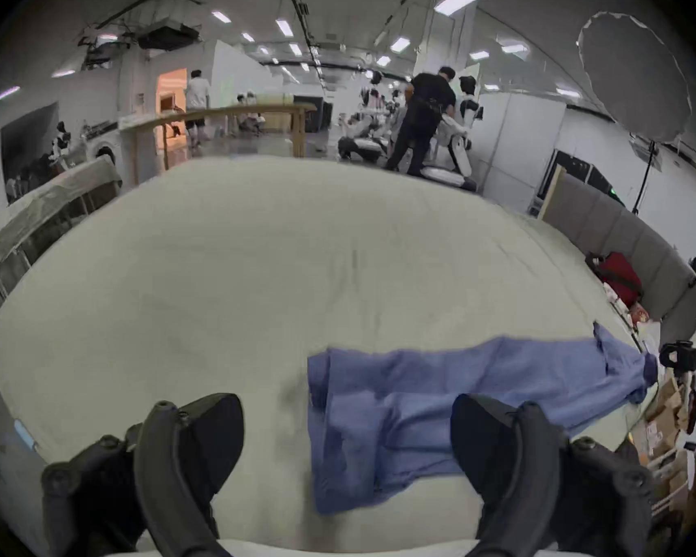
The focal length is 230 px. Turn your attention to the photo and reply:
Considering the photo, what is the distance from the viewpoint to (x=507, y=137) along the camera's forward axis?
234.8 centimetres

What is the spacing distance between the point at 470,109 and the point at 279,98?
6.297 m

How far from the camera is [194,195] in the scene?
1.625 feet

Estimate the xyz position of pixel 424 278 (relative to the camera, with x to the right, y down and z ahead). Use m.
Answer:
(0.115, -0.001, 0.338)

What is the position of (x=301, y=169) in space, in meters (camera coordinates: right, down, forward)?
(-0.169, -0.400, 0.780)

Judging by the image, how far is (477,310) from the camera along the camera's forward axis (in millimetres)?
299

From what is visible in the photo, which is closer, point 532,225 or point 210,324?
point 210,324

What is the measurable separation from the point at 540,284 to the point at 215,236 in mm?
665

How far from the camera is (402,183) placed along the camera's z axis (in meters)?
0.829

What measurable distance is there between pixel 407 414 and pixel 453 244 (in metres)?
0.388

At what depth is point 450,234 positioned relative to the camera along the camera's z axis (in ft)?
1.622

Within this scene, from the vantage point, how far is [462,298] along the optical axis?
12.42 inches

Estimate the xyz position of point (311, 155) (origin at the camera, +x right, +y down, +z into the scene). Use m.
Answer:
(-0.614, -2.099, 3.563)

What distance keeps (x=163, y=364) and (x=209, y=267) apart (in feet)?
0.499

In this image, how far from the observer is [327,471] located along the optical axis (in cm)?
12.5

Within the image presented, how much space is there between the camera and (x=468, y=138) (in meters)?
2.081

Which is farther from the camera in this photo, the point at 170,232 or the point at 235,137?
the point at 235,137

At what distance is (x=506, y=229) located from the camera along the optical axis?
65.7 cm

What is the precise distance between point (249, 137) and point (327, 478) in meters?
6.846

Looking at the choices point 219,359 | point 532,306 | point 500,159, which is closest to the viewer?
point 219,359

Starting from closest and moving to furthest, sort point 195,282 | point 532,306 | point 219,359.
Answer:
point 219,359 < point 195,282 < point 532,306

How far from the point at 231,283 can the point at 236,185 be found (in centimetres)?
44.2

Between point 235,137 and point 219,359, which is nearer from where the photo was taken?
point 219,359
